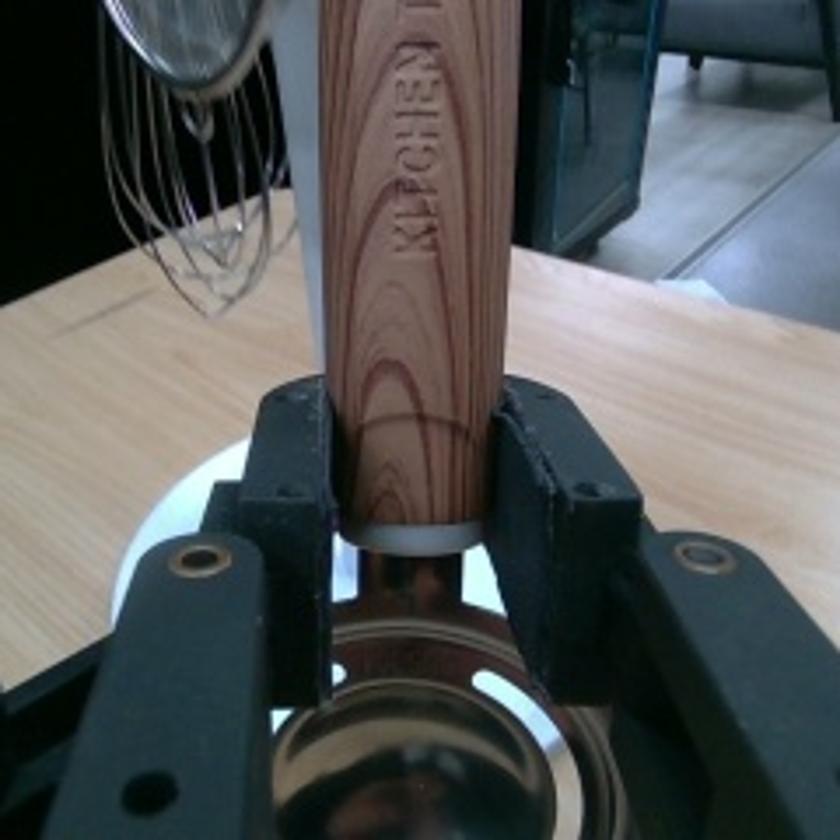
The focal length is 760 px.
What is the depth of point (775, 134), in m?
2.760
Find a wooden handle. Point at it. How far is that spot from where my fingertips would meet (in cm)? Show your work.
Where the fingertips would meet: at (425, 464), depth ~ 11.2 cm
Wooden handle: at (418, 225), depth ~ 9.1 cm
Ahead = object depth - fingertip depth = 9.1 - 11.2 = -2.1 cm
Right of the fingertips ~ -0.3 cm
Down from the fingertips ~ -3.0 cm
Distance = sqrt(ahead**2 + right**2 + down**2) = sqrt((-2.1)**2 + (-0.3)**2 + (-3.0)**2) = 3.7 cm
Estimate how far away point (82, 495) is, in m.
0.377
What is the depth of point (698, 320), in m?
0.468
